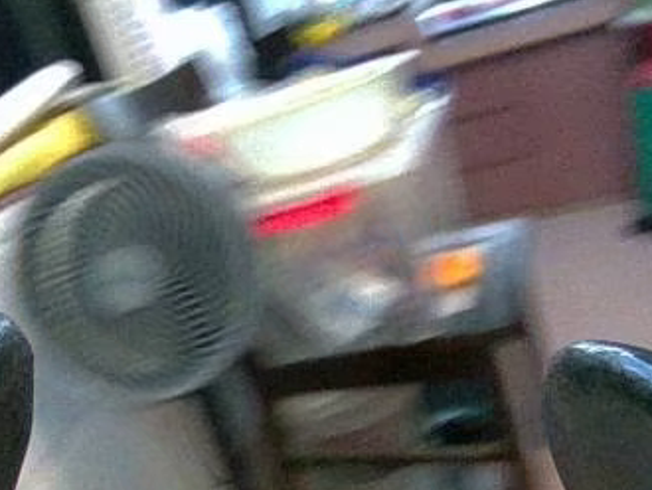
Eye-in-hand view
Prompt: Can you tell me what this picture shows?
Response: It is a blurry view of a cluttered room with a round fan in front, a bin with a pale tub on top beside it, and brown furniture behind.

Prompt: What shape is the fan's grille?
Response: The fan's grille is round.

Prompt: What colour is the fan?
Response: Dark grey

Prompt: depth of the fan at (137, 271)
Answer in m. Leave out the unit.
Response: 0.738

